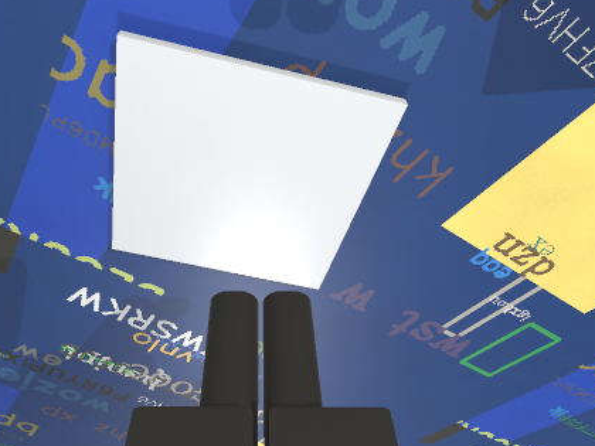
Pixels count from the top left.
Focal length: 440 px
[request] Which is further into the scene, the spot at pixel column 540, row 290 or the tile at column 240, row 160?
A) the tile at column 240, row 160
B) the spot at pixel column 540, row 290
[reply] B
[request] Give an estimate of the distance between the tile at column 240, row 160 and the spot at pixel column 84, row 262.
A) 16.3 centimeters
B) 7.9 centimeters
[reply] B
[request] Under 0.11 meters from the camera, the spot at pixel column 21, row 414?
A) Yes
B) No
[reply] B
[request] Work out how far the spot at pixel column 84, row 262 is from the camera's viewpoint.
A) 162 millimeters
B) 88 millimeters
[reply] A
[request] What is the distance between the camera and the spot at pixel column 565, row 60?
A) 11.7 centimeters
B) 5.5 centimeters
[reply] A
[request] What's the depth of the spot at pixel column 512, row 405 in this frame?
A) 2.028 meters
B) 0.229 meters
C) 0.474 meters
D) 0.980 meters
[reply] B
